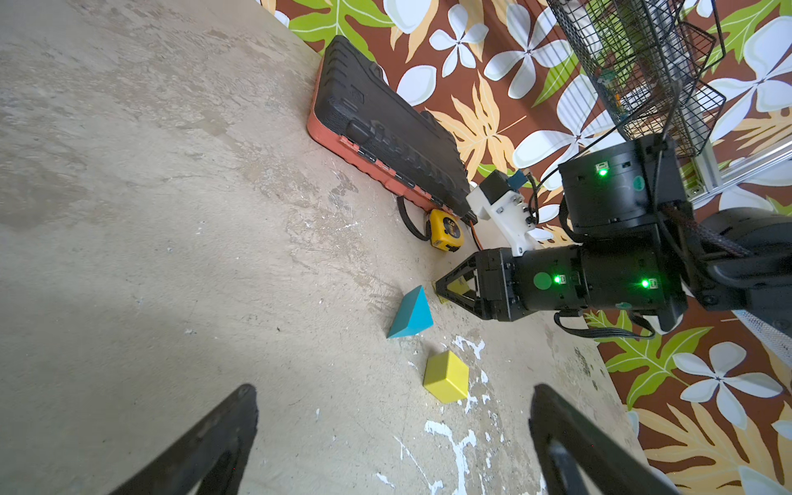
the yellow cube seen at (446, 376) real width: 4.3 centimeters.
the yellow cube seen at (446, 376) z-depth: 25.1 centimeters.
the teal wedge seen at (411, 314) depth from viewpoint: 26.2 centimeters.
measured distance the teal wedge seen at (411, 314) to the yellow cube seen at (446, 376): 6.0 centimeters.
